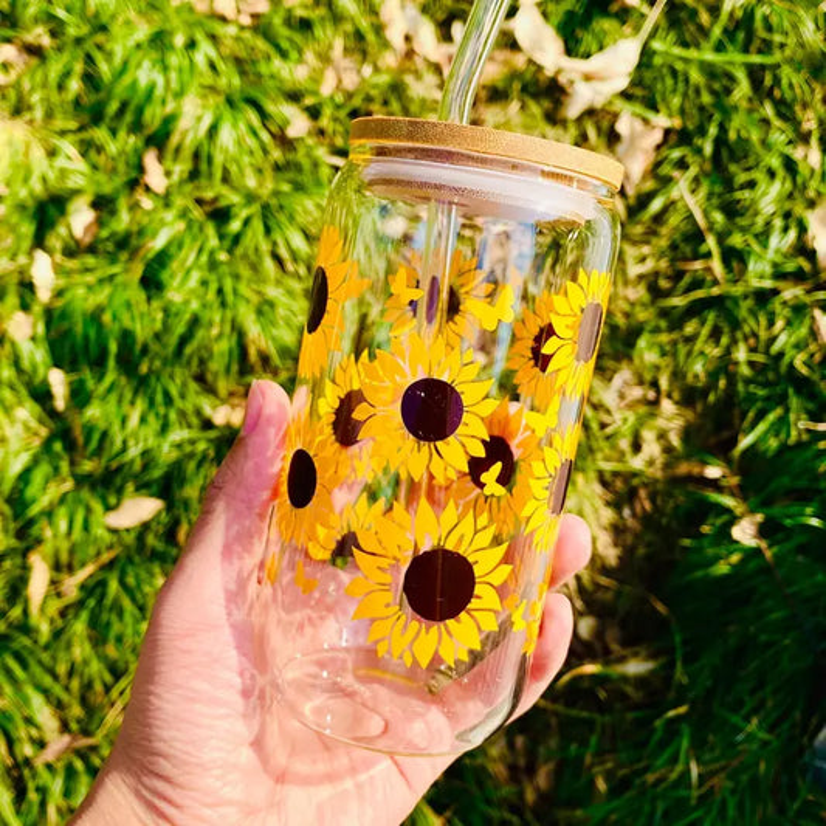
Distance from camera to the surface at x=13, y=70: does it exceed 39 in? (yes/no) No
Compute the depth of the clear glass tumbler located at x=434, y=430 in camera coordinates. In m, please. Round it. 0.34 m
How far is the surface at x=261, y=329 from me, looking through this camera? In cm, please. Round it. 51 cm
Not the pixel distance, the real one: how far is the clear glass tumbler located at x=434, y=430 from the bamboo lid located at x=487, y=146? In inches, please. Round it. 3 in
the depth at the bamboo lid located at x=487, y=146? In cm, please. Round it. 32 cm
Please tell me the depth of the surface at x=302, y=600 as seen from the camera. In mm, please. 379 mm
